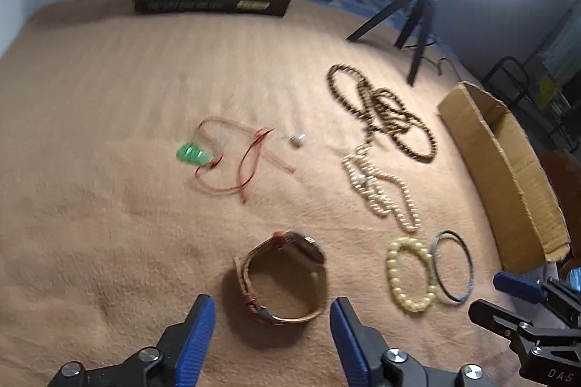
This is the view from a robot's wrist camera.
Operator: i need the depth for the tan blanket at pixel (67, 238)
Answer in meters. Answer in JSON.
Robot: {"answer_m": 0.156}
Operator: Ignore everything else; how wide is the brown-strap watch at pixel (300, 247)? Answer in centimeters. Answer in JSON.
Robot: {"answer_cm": 5.6}
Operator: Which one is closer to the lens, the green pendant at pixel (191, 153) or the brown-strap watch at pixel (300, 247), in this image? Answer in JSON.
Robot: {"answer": "brown-strap watch"}
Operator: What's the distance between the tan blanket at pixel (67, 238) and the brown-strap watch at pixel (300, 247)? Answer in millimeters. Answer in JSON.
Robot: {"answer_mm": 163}
